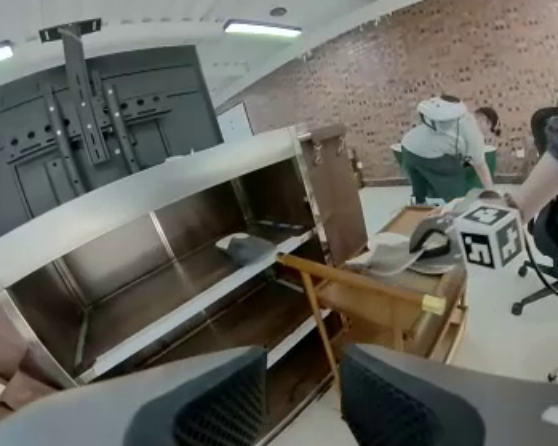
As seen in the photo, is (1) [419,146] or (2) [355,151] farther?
(2) [355,151]

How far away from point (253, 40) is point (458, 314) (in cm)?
455.8

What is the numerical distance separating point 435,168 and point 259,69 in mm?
4088

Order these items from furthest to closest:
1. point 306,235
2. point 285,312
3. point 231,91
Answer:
point 231,91
point 285,312
point 306,235

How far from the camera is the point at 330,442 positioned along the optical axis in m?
0.726

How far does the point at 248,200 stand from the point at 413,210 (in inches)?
27.71

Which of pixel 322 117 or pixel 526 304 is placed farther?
pixel 322 117

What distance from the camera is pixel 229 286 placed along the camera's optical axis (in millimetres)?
598

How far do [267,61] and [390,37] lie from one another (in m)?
2.463

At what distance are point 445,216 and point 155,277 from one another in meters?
0.834

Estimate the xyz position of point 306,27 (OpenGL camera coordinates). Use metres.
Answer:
(0.352, 3.120, -3.256)

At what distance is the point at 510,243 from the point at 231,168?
53.1 centimetres

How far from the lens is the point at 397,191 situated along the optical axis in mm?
3309

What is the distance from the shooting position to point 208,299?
566 millimetres

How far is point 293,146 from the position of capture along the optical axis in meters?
0.641

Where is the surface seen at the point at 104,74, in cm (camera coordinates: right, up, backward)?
(-74.3, 62.1, -83.0)

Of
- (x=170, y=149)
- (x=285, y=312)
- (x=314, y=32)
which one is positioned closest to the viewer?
(x=285, y=312)

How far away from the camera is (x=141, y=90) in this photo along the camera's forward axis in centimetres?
92.6

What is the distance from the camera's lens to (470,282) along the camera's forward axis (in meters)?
1.225

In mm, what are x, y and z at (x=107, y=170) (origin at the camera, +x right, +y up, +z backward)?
(-667, 206, -847)

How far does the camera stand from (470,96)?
7.354 feet

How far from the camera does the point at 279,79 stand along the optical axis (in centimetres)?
426.9
